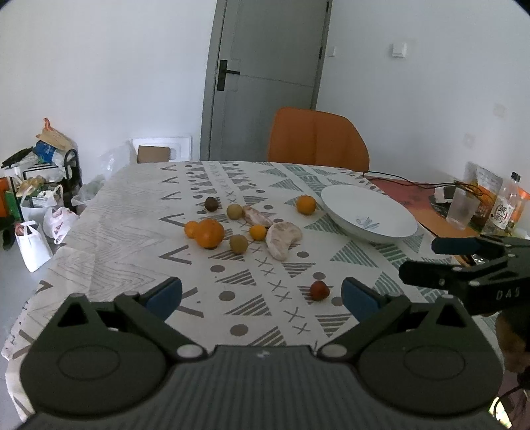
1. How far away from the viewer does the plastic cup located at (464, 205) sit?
52.5 cm.
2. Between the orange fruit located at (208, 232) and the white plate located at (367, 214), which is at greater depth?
The white plate.
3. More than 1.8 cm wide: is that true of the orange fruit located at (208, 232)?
Yes.
